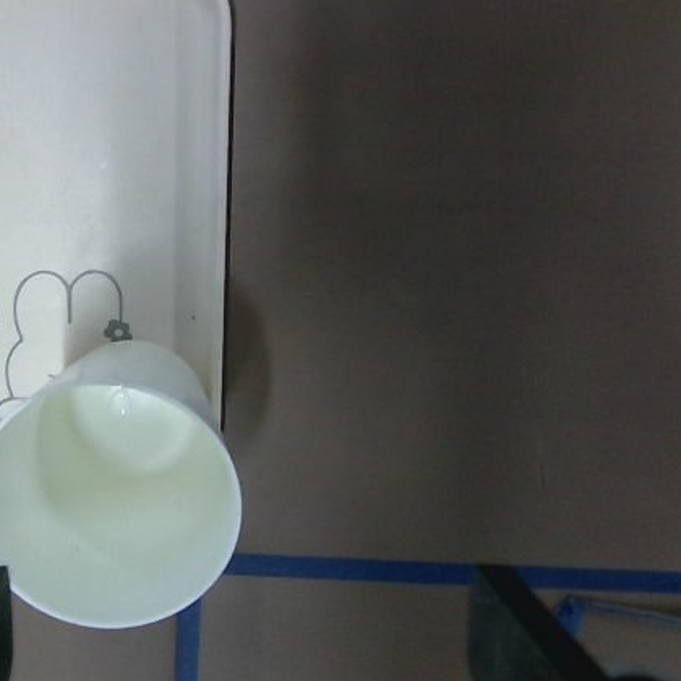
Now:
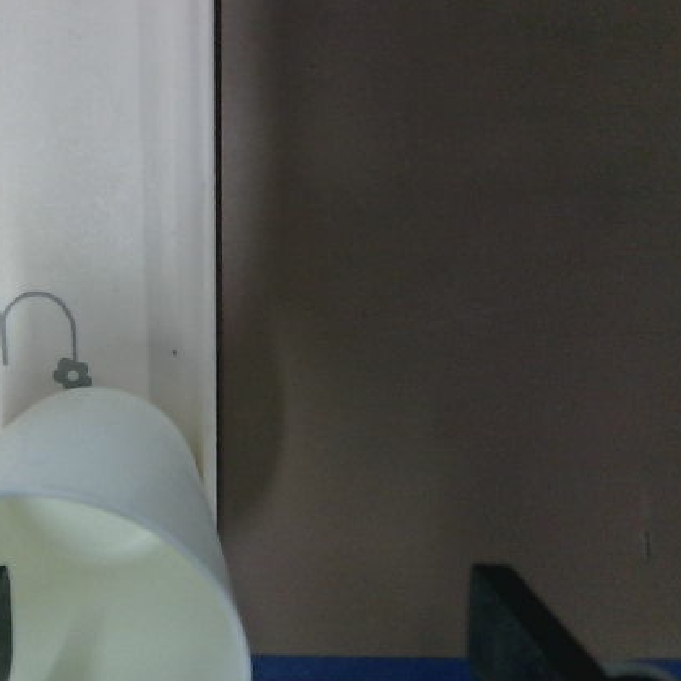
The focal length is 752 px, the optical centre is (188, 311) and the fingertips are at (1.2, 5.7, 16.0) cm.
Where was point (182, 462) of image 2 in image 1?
[197, 395]
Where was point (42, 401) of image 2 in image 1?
[95, 350]
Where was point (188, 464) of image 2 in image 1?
[202, 397]
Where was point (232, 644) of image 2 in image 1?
[234, 504]
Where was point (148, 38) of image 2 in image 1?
[181, 97]
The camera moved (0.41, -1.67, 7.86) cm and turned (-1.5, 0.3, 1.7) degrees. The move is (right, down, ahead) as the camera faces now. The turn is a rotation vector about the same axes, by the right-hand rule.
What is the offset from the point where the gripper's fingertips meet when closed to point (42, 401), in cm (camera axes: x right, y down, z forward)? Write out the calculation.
Same point in image 1: (95, 350)
Lens distortion: small
Without the rotation = (95, 350) rotated by (1.5, -0.3, -1.7) degrees = (92, 333)
Shift in y = 333 - 401 = -68 px
Pixels from centre = 333 - 311 = 22 px
Depth = (focal length * move down - pixels from centre * move ahead) / shift = (752 * (-1.67) - 22 * 7.86) / (-68) = (-1255.84 - 172.92) / (-68) = -1428.76 / (-68) = 21.0 cm
Right of the camera = (x - centre x) * depth / focal length = (42 - 188) * 21.0 / 752 = -4.1 cm
Down from the camera = (y - centre y) * depth / focal length = (401 - 311) * 21.0 / 752 = 2.5 cm
From the fingertips = (right, down, depth) - fingertips = (-4.1, 2.5, 21.0) - (1.2, 5.7, 16.0) = (-5.3, -3.2, 5.0) cm
Between the fingers? no
